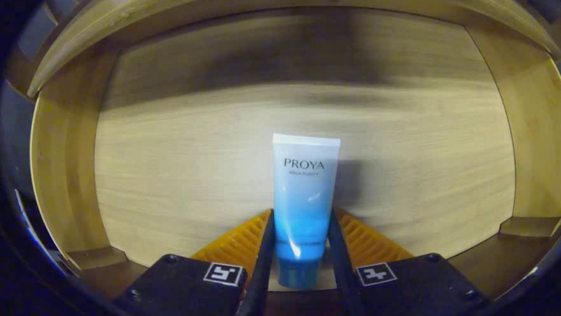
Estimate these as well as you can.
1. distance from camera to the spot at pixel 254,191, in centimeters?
14.8 cm
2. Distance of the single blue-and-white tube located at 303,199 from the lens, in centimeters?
11.3 cm
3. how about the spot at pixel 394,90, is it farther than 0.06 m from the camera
yes
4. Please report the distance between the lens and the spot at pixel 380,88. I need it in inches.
5.4 in
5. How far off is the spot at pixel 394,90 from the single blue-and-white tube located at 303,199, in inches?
4.6 in
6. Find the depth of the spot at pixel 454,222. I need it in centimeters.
11.9 cm
